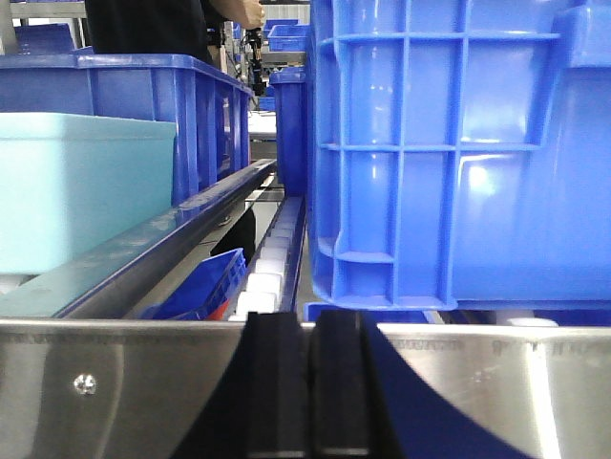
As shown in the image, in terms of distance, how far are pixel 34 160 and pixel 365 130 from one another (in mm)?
218

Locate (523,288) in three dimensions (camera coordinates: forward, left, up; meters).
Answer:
(0.273, -0.127, -0.043)

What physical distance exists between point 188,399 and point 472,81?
0.657 feet

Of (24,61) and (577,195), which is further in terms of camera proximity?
(24,61)

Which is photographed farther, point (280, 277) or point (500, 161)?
point (280, 277)

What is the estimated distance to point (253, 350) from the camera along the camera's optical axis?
92mm

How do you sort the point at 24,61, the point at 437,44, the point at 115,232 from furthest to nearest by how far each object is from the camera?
the point at 24,61 > the point at 115,232 > the point at 437,44

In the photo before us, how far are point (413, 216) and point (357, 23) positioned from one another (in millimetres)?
106

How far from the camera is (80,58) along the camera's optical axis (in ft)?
1.586

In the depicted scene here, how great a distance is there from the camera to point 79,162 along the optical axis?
0.338 m

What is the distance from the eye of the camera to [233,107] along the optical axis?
0.730m

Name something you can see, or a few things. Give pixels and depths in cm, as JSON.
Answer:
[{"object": "white roller track", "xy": [268, 269], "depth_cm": 35.5}, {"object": "big ribbed crate", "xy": [458, 154], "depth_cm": 24.7}]

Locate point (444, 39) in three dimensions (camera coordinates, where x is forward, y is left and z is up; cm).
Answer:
(23.4, -7.0, 8.6)

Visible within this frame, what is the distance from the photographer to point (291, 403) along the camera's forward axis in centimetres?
7.7

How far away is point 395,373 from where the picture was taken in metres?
0.084

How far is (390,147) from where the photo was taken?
0.818 feet

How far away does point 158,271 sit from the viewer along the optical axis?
13.79 inches

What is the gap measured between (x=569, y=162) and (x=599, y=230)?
4.4 centimetres
